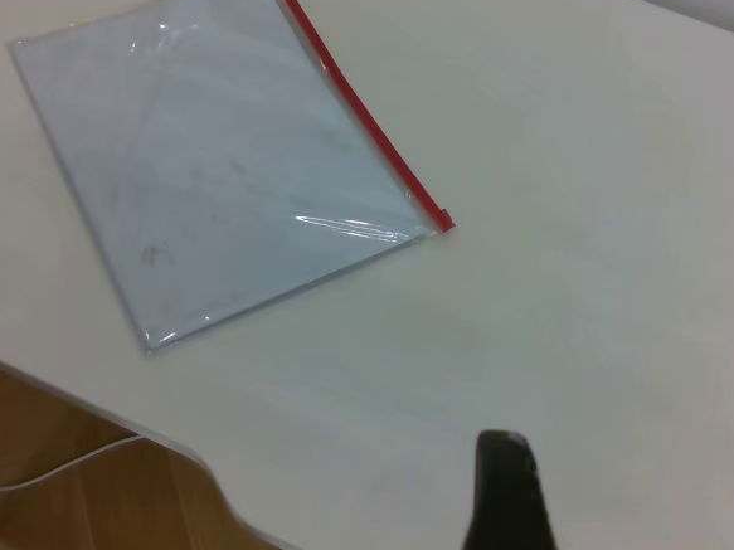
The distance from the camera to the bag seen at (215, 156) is 593 millimetres.
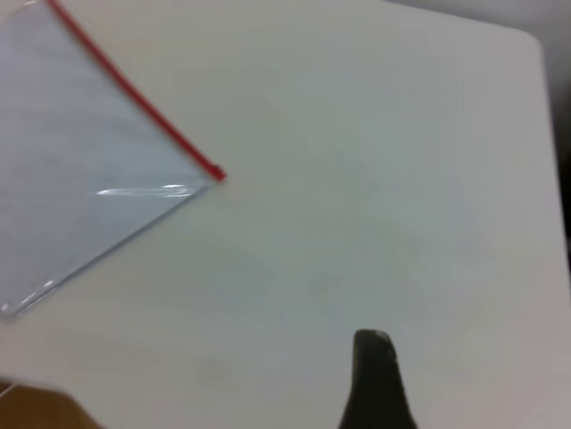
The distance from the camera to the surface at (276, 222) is 543 millimetres.
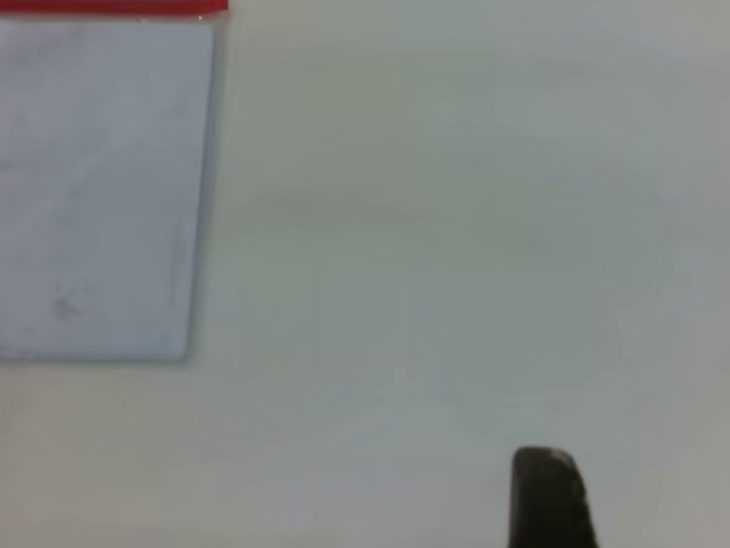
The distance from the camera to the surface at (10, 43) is 591 millimetres.
